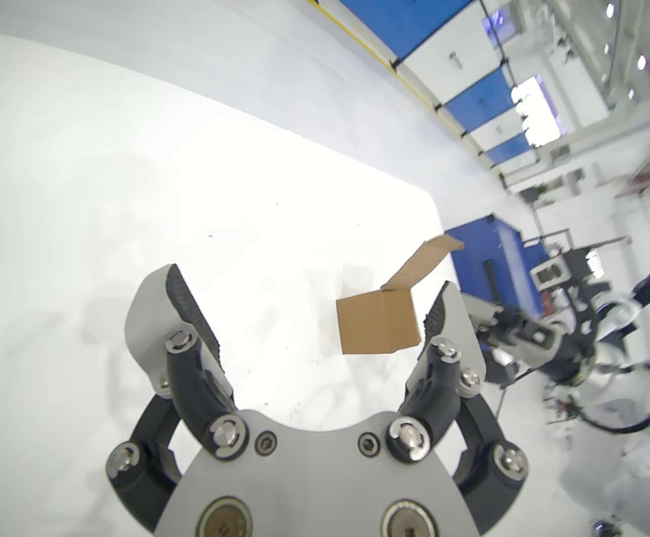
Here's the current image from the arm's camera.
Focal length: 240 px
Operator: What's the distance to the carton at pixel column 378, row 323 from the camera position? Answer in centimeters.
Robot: Roughly 30.9 cm
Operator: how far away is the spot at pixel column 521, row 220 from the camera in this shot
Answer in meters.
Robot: Roughly 5.113 m
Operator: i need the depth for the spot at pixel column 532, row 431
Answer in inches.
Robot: Roughly 128.7 in
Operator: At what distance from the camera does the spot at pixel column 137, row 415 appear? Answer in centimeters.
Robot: Roughly 18.4 cm
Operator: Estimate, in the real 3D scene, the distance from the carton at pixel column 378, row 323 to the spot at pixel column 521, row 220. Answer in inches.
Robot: Roughly 261.1 in
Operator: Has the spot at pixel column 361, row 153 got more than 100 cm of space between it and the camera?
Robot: Yep
